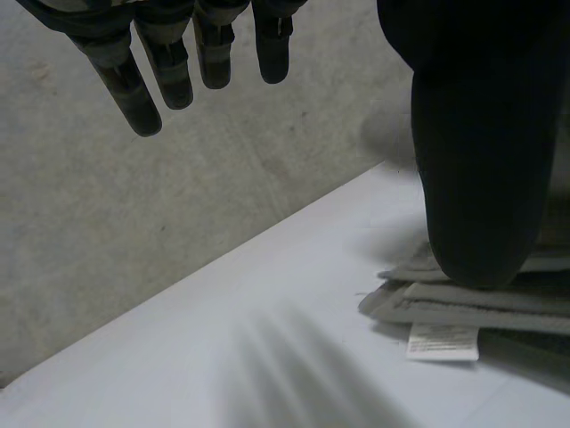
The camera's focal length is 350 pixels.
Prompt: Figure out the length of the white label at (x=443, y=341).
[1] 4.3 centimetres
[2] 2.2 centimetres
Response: [1]

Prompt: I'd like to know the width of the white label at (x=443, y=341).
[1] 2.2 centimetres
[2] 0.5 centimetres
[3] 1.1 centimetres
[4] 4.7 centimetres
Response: [1]

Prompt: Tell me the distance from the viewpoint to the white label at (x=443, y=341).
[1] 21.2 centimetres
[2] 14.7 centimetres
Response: [1]

